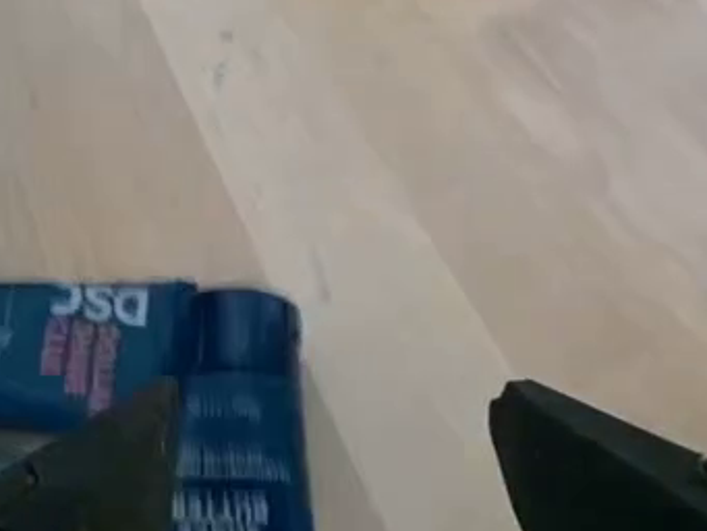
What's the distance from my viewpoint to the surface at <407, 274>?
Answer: 182 millimetres, roughly.
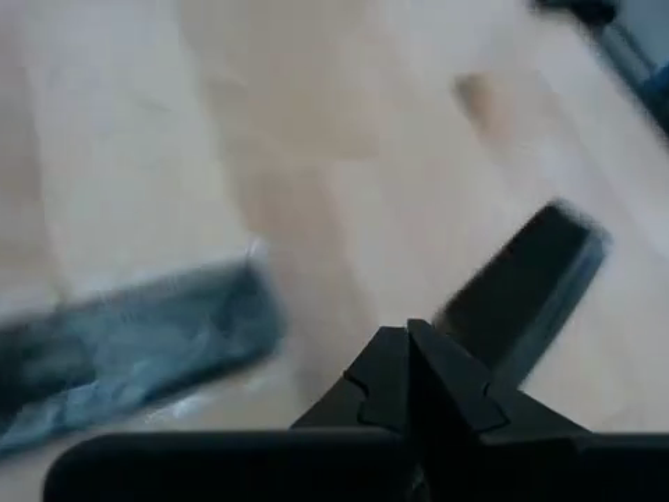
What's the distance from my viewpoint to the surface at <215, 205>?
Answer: 129 millimetres, roughly.
